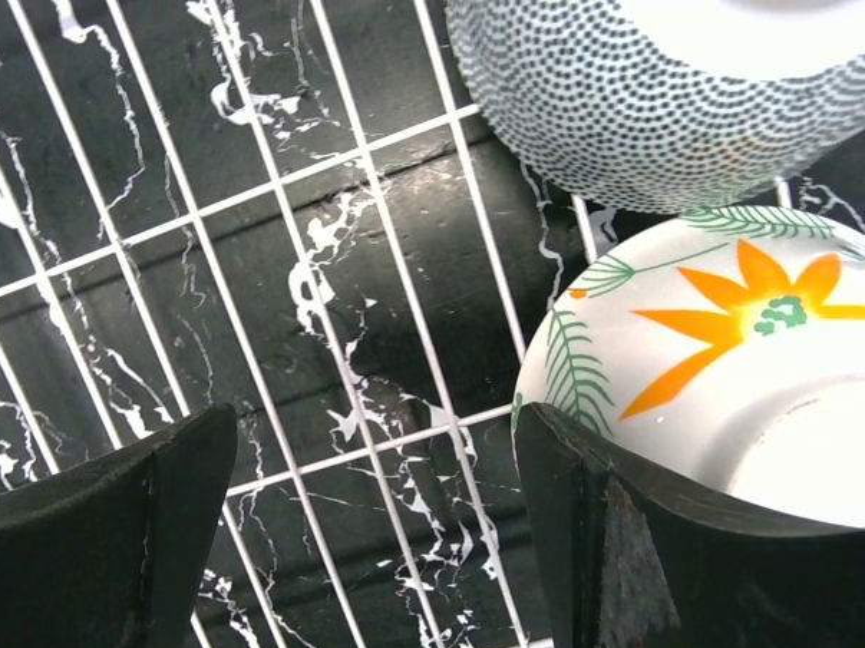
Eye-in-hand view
Input: Would turning the camera to the right make the grey-dotted bowl at (650,101) drift toward the edge of the frame?
Output: no
Input: With x increasing rightward, is the step dx from the image centre to the white bowl at (722,373) positive?
Output: yes
Input: Which vertical line of a 3x3 composition grid lies closer to the white bowl at (722,373): left or right?
Output: right
